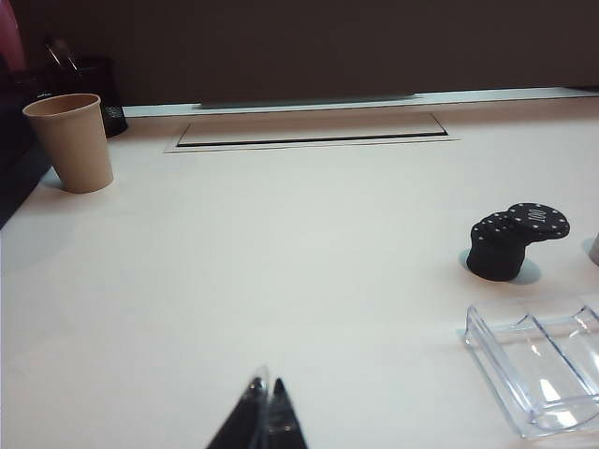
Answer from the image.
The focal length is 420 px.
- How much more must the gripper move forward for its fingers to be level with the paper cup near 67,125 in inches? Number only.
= 14.1
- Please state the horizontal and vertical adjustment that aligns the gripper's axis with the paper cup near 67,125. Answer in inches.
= 9.3 left / 1.6 down
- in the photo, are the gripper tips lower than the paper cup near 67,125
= yes
